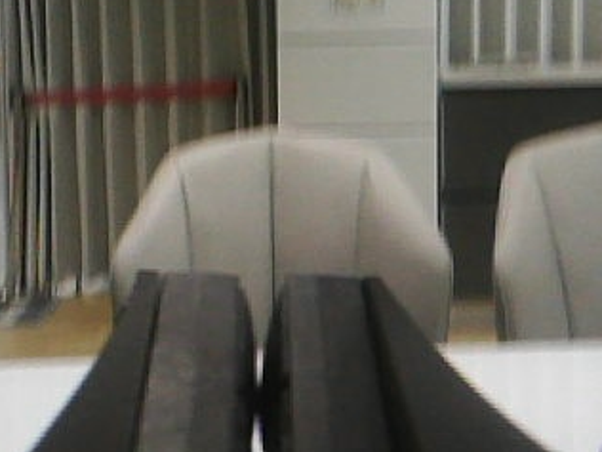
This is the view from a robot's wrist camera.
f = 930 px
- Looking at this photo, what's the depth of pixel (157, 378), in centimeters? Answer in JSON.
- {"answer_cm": 9.4}
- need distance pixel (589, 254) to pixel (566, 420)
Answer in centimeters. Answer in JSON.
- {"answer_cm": 64.6}
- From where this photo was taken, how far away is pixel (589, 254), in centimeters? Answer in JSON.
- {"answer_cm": 137.6}
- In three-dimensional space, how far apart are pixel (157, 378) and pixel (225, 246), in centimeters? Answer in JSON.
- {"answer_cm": 128.2}
